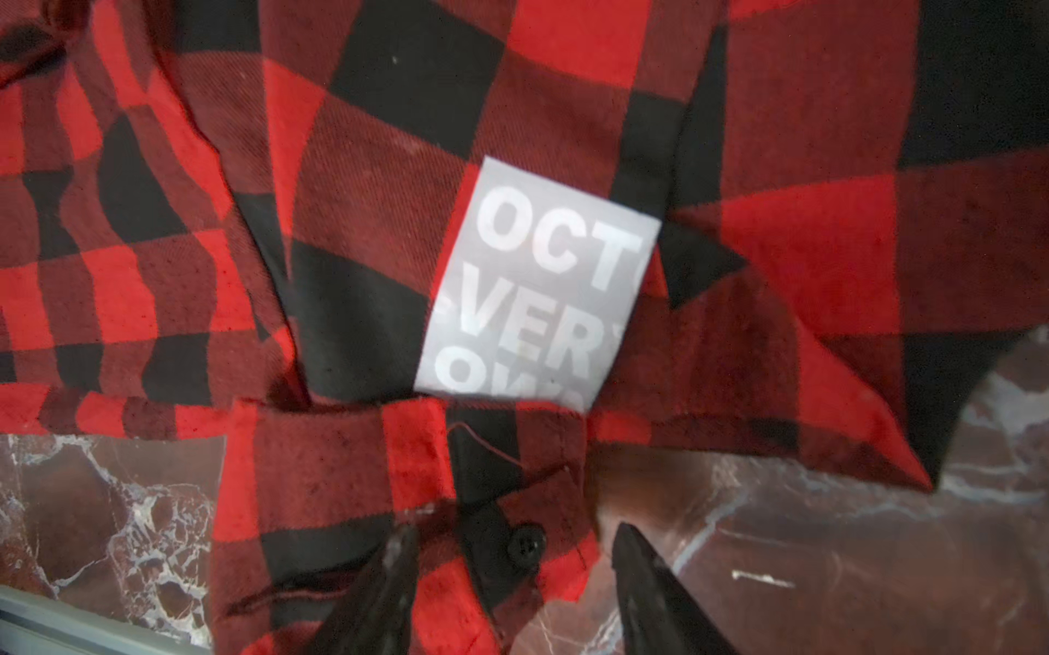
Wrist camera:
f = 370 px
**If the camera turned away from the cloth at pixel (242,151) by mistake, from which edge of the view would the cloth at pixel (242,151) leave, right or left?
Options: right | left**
left

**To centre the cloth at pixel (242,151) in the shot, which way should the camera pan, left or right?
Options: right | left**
left

